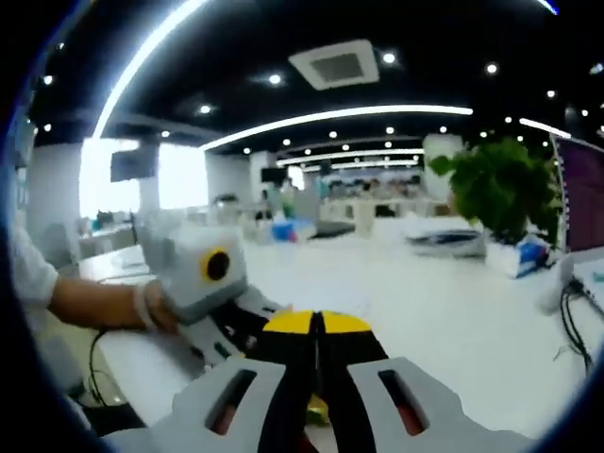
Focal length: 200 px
Is point (369, 314) at less than 0.1 m from the camera?
no

Tell me the distance between point (447, 143) and the tabletop at (444, 302). (in m) No need to be exact.
5.8

Please give distance of point (369, 314) from point (190, 125). (in m) No need to be exact.
5.1

Distance of point (364, 260) from the lens in m? No need to be exact.
0.4

Between the tabletop at (444, 302) and point (181, 161), what's closest to the camera?
tabletop at (444, 302)

